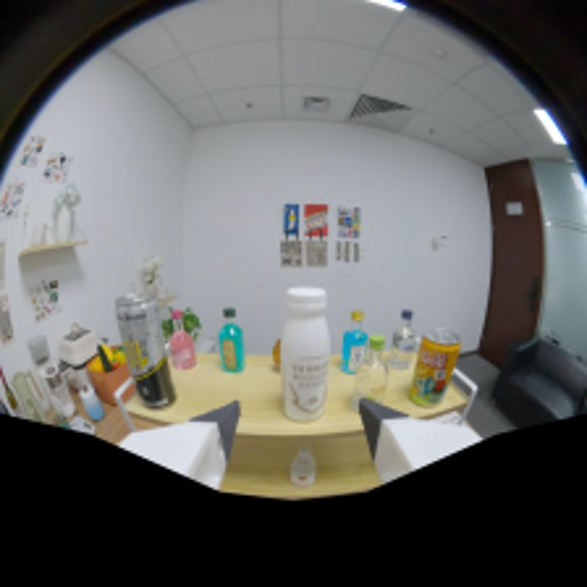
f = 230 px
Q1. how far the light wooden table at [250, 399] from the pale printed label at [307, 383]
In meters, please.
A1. ~0.099 meters.

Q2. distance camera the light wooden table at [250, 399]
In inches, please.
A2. ~10.8 inches.

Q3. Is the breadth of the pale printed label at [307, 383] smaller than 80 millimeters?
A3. Yes.

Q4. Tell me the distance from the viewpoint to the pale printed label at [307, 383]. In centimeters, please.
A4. ~22.2 centimeters.

